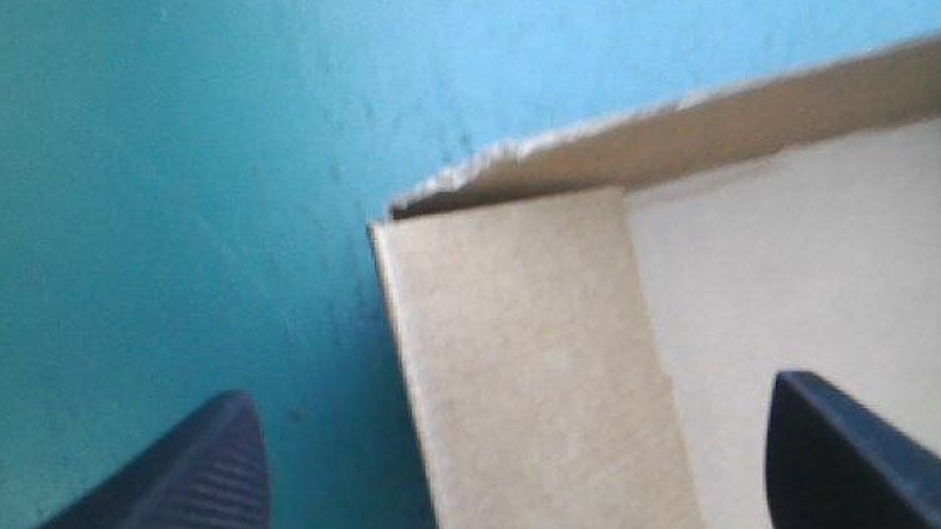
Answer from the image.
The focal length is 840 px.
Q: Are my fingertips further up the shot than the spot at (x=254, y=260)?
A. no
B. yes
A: A.
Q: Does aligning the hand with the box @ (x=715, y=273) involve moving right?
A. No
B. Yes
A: B.
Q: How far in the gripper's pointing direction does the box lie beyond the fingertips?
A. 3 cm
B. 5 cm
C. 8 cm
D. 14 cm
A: D.
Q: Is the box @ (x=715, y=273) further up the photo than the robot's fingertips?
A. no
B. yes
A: B.
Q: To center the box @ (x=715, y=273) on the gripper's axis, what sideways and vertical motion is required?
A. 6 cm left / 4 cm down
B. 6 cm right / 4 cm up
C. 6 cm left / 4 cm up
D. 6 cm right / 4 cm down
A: D.
